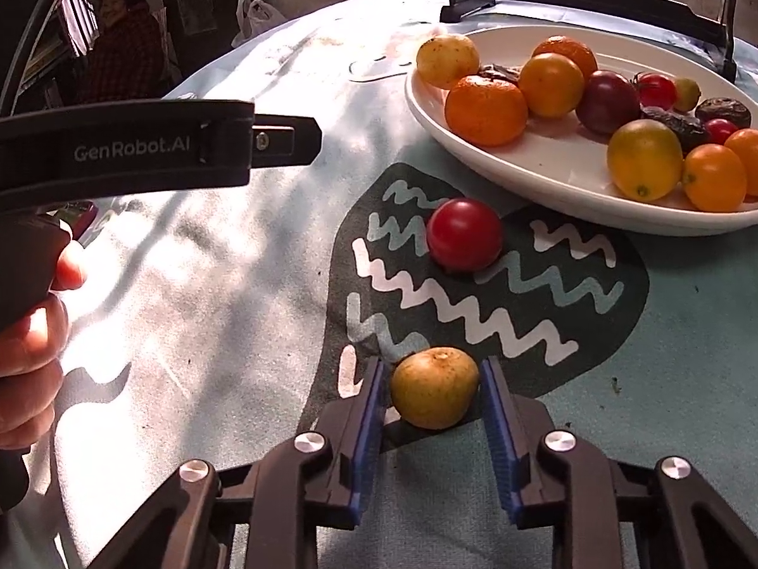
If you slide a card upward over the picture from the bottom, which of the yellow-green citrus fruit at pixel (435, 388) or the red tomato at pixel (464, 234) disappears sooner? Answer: the yellow-green citrus fruit
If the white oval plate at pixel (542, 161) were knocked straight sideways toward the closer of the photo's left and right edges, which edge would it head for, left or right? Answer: right
